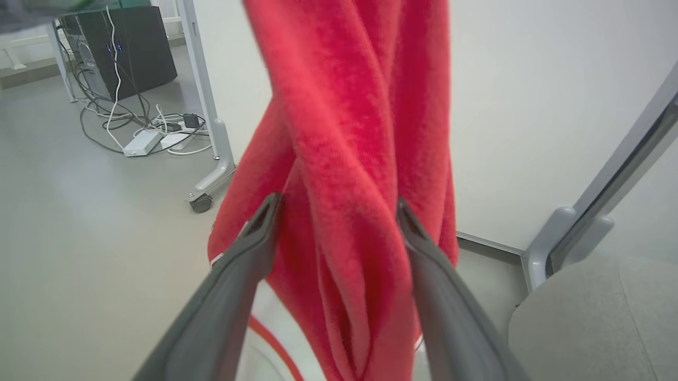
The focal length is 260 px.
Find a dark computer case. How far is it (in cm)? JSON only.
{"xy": [142, 45], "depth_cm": 146.4}
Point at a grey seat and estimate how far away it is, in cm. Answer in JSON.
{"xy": [594, 324], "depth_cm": 28.4}
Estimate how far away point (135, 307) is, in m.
0.566
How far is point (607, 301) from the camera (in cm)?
29.2
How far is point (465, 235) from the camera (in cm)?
68.4
